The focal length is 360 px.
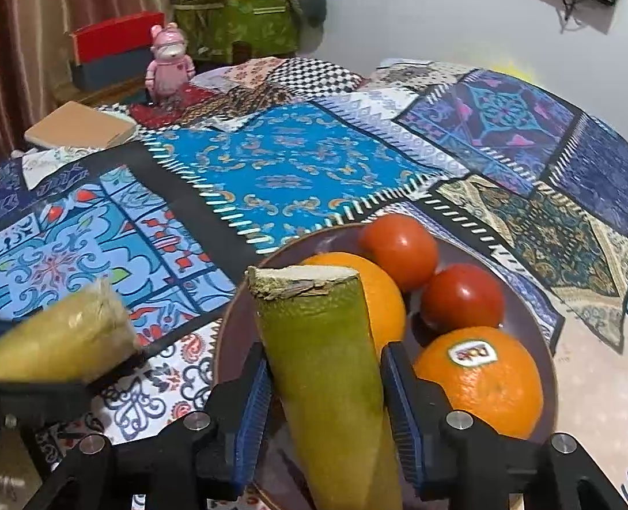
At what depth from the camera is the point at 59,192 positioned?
0.259m

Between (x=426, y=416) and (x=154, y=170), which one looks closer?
(x=426, y=416)

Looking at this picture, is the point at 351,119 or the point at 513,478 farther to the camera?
the point at 351,119

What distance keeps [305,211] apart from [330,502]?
7.84 inches

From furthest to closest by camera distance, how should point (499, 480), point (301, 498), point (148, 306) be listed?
point (148, 306), point (301, 498), point (499, 480)

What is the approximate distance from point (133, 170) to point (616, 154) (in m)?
0.666

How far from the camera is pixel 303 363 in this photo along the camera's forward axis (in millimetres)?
94

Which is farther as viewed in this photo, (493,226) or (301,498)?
(493,226)

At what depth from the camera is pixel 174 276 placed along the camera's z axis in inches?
8.12

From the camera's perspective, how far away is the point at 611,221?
0.328 meters

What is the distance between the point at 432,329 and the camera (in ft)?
0.650

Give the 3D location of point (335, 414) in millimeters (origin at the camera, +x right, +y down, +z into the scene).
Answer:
(6, 45, 95)

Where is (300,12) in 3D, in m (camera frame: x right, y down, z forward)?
(-0.067, -1.078, 1.320)

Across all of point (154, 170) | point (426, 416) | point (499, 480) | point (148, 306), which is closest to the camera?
point (499, 480)

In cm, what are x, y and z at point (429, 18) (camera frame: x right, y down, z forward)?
(44.1, -93.0, 111.4)

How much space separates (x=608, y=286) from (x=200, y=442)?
40.9 cm

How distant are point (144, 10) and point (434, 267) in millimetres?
1769

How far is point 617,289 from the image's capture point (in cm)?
28.6

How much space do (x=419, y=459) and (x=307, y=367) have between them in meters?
0.039

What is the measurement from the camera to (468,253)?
225mm

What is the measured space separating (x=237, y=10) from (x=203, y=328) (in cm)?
141.2

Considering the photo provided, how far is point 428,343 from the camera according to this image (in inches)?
7.60

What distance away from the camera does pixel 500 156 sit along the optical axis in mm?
403
